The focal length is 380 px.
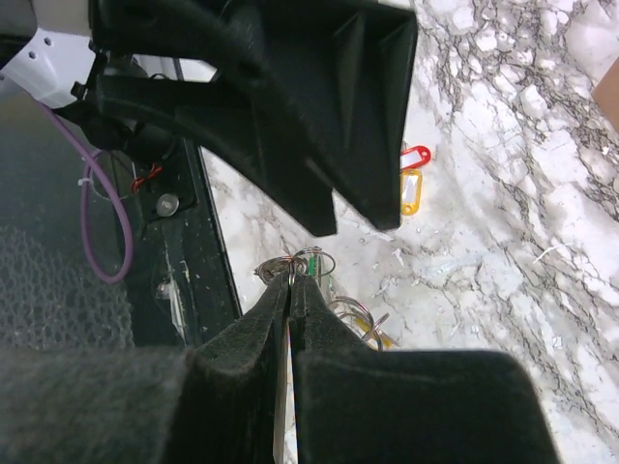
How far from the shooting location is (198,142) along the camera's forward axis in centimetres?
17.5

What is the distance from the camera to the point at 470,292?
1.181 feet

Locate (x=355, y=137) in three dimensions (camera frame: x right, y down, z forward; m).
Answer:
(0.016, -0.035, 0.139)

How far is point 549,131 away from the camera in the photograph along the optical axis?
383mm

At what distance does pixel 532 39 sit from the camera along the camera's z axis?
0.41m

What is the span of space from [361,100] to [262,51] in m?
0.04

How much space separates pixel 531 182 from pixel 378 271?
0.17 meters

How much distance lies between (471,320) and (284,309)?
29.9cm

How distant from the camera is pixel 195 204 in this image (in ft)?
1.51

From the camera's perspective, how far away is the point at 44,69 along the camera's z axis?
1.043 feet

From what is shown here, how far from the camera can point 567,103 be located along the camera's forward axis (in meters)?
0.39

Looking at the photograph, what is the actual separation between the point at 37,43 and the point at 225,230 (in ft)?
0.78

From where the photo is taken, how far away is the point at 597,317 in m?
0.33

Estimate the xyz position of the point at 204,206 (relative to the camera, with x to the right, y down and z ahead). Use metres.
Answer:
(-0.128, -0.033, 0.456)

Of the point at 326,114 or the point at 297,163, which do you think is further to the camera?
the point at 297,163

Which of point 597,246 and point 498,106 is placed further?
point 498,106

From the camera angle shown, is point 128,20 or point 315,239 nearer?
point 128,20
